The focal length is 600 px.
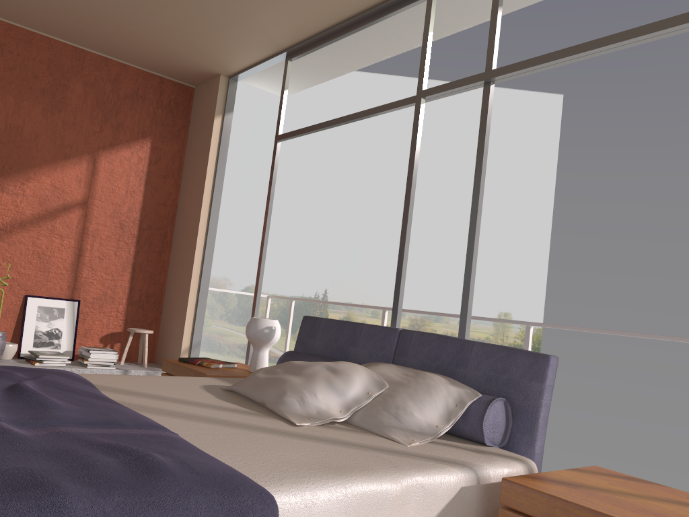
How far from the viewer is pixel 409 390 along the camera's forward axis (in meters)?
2.38

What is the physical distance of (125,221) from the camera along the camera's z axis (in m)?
5.82

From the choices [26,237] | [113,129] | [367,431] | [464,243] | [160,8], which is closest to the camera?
[367,431]

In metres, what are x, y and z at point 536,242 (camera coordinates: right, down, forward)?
(7.29, -0.63, 22.66)

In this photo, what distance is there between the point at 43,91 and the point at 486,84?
4065 millimetres

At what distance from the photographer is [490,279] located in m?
22.5

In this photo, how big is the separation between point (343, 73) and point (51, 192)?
2861 mm

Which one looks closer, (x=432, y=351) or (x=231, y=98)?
(x=432, y=351)

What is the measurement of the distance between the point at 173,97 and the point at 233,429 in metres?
4.87

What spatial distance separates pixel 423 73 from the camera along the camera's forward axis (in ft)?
12.2

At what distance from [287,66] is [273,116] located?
61.1 feet

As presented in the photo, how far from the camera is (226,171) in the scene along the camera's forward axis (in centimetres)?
2299

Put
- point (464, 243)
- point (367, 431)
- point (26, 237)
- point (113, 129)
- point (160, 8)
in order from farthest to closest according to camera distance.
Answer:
point (464, 243), point (113, 129), point (26, 237), point (160, 8), point (367, 431)

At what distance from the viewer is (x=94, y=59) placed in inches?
222

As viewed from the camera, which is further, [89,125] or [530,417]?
[89,125]

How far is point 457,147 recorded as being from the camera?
23010mm

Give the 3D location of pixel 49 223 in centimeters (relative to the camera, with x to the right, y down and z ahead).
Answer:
(-267, -32, 540)

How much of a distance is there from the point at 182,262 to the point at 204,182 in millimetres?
817

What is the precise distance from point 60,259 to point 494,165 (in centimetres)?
1972

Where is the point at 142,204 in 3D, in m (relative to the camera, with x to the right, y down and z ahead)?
(-2.00, -0.53, 5.93)

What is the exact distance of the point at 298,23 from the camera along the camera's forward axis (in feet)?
15.0

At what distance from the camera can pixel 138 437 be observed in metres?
1.68

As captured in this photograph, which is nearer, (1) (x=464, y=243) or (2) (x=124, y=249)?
(2) (x=124, y=249)
